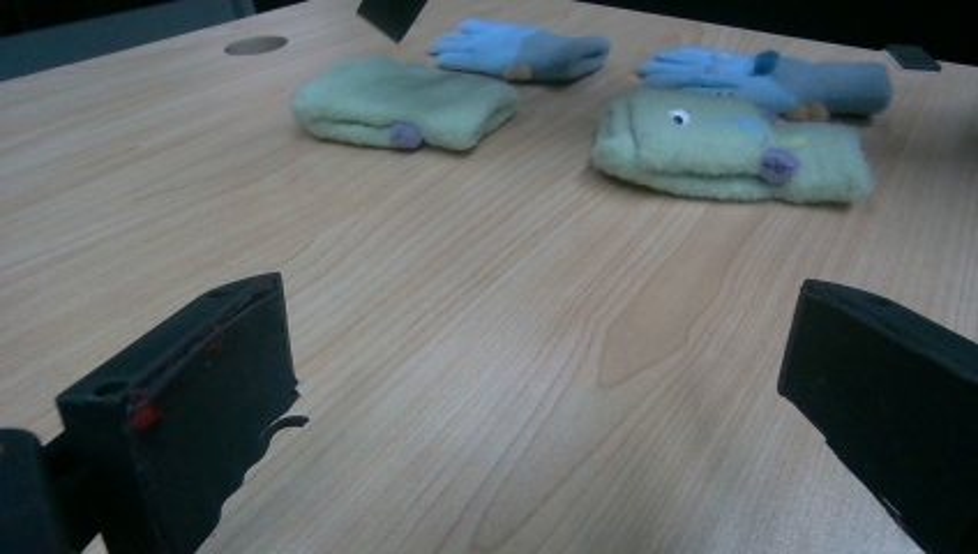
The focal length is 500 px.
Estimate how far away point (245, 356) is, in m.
0.073
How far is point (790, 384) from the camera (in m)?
0.090
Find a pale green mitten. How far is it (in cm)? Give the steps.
Pixel: (381, 102)
Edges: (296, 91), (507, 117)
Span in the image = sqrt((507 - 296)^2 + (117 - 91)^2) = 213 px
Real span: about 11.3 cm
Depth = focal length * real span / span in the image = 500 * 11.3 / 213 = 26.5 cm
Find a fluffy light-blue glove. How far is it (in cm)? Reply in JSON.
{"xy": [803, 88], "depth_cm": 27.5}
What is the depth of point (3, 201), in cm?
23.8
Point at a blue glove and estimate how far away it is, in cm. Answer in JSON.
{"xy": [510, 51], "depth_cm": 34.1}
